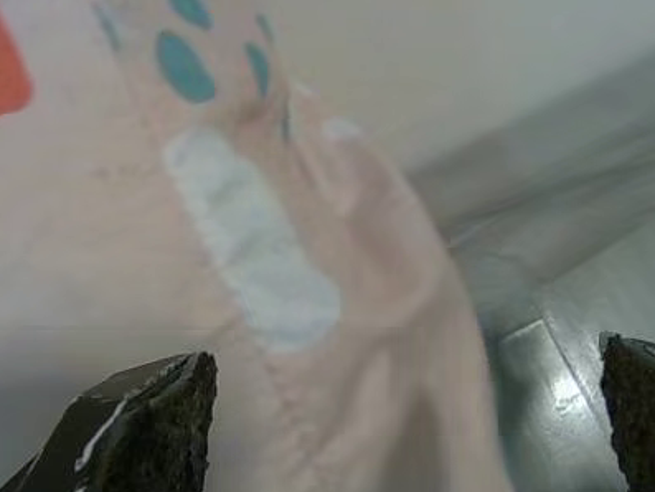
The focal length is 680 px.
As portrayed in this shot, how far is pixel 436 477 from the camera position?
0.534 feet

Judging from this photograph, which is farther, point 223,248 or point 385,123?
point 385,123

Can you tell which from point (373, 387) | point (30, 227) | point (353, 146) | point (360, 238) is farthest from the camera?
point (353, 146)

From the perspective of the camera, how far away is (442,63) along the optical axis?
0.258 metres

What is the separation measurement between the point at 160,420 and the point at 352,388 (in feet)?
0.214

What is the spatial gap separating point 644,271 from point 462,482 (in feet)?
1.839

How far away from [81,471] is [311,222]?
3.90 inches

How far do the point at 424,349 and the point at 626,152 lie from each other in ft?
0.634

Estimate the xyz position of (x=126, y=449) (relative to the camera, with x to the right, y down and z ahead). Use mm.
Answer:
(-22, 23, 74)

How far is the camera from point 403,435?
15.5 cm

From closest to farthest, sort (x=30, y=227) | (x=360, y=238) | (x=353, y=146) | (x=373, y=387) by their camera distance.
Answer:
(x=30, y=227), (x=373, y=387), (x=360, y=238), (x=353, y=146)

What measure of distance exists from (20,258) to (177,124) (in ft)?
0.137

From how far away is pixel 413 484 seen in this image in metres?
0.156

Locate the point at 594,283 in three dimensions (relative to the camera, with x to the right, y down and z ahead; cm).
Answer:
(26.5, 3.8, 65.7)

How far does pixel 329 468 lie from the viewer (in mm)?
138

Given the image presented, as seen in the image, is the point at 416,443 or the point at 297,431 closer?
the point at 297,431

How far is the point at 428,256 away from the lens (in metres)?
0.208

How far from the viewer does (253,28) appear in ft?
0.617

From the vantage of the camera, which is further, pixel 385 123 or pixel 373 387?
pixel 385 123

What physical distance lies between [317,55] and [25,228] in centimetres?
15.8

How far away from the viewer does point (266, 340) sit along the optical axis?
0.135 metres

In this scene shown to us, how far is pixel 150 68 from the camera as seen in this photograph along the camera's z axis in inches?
5.63

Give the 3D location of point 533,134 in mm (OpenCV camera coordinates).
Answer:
(81, -43, 266)
